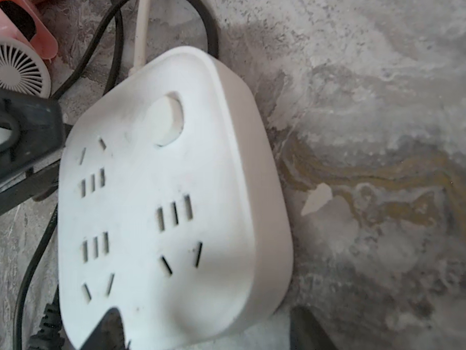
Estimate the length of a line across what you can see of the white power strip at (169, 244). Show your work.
Physical size ≈ 9.2 cm
Edges: (133, 75), (191, 343)
Size in pixels = √((191 − 133)² + (343 − 75)²) = 274 px
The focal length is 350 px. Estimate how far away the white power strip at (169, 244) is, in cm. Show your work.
Depth = focal length × physical size ÷ size in pixels = 350 × 9.2 ÷ 274 = 11.8 cm
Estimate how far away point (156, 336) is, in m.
0.11
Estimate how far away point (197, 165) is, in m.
0.11
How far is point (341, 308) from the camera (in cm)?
10.3
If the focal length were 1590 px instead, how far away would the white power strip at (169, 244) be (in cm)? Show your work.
Depth = focal length × physical size ÷ size in pixels = 1590 × 9.2 ÷ 274 = 53.4 cm
